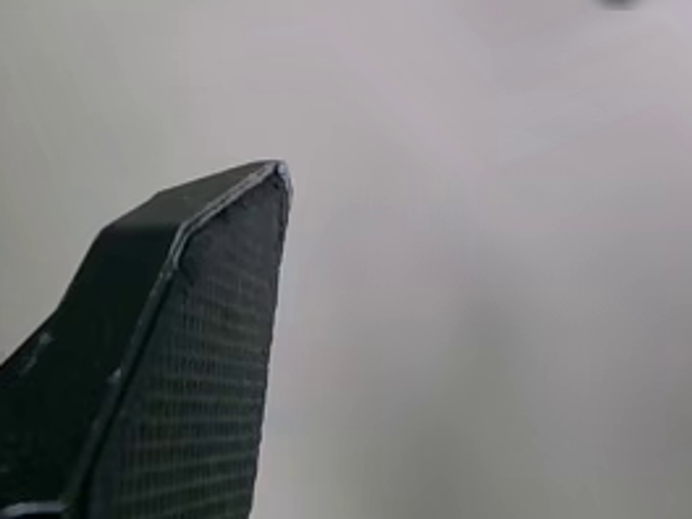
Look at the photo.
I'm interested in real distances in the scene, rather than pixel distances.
The segment joining the spot at 504,1 and the spot at 491,321 has a length of 8.2cm.
Of the spot at 137,229 and the spot at 491,321, the camera is farther from the spot at 491,321.
In the real scene, the spot at 27,515 and the spot at 9,363 are separated by 1.2cm, point to point.
Measured from the camera, the spot at 127,229 is 8.0cm away.
